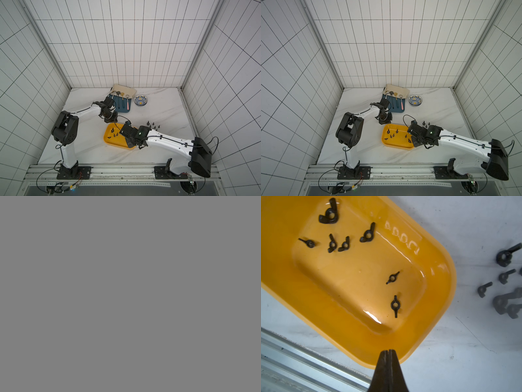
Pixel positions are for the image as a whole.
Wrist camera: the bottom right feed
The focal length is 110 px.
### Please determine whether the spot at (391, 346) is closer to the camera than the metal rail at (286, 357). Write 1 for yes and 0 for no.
1

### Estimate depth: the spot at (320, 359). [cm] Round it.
~20 cm.

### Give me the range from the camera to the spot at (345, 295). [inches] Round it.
~7 in.

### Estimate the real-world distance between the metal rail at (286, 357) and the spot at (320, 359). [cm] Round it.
~7 cm.

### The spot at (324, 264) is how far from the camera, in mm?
~186 mm.

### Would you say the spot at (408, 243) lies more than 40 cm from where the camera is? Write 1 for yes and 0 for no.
0

